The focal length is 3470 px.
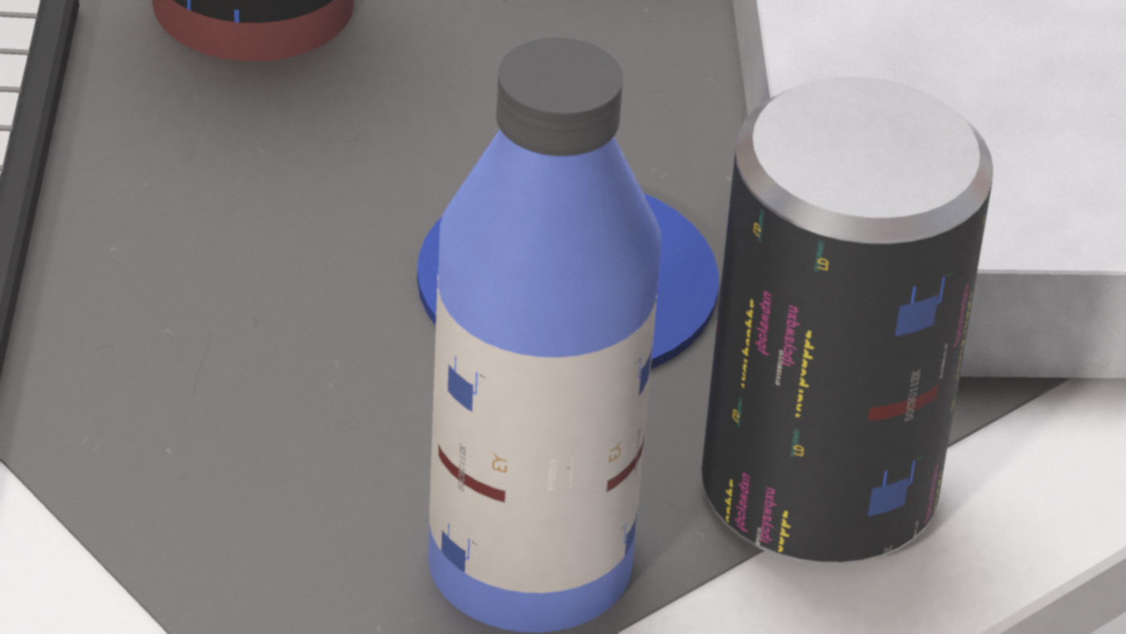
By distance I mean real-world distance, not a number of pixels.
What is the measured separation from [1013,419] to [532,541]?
170mm

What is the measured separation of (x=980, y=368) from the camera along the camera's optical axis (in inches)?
39.38

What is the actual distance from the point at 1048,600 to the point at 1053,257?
0.337 ft

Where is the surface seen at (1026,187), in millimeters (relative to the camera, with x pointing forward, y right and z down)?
(1005, 134, -37)

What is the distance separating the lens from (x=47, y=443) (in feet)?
3.16

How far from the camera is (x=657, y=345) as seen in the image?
100.1 centimetres

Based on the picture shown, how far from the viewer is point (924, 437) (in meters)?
0.92

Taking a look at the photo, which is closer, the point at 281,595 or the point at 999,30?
the point at 281,595

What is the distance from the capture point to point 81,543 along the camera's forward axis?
0.94m

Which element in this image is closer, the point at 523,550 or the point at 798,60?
the point at 523,550

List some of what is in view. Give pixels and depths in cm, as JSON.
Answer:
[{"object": "can", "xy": [843, 317], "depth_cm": 87.9}]

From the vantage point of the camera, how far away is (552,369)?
85.6 cm

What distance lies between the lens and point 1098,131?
102.7 centimetres

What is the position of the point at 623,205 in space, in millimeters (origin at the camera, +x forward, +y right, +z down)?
(845, 15, -27)

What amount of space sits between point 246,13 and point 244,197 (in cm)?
7.1

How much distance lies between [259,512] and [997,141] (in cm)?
24.7

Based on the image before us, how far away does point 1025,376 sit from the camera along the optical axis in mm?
1003

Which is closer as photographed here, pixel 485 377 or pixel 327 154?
pixel 485 377
